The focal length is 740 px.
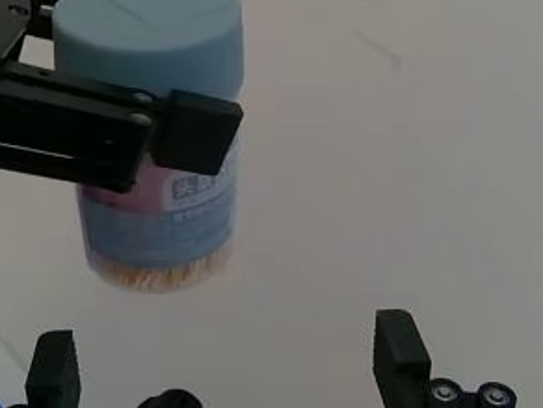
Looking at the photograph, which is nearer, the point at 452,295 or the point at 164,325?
the point at 452,295

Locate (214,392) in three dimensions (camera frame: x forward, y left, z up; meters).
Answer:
(0.501, 0.039, -0.123)

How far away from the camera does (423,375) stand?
15.8cm

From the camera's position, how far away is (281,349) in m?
0.48

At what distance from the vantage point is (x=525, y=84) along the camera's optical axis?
1.325 ft

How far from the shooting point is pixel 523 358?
1.328 ft

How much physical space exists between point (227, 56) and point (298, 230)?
11.64 inches

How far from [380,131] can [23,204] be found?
1.026ft

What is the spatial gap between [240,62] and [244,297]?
316mm

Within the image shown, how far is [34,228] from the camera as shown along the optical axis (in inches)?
23.19

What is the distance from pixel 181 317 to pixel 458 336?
18.9 cm

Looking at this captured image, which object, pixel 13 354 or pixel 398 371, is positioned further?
pixel 13 354

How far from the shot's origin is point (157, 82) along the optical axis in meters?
0.17

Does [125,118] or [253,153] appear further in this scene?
[253,153]

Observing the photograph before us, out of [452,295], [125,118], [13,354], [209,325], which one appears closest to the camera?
[125,118]

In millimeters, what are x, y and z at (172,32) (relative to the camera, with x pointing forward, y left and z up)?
(174, 24, 42)

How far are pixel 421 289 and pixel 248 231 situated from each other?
11.9 cm

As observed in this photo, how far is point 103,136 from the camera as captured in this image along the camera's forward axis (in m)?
0.15

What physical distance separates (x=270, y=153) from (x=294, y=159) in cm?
1.8

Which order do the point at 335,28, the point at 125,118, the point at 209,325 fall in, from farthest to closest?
the point at 209,325 → the point at 335,28 → the point at 125,118

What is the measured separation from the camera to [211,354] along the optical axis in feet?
1.65

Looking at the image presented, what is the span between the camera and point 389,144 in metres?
0.44

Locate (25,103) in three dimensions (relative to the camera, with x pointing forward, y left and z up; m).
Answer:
(0.145, 0.051, 0.020)
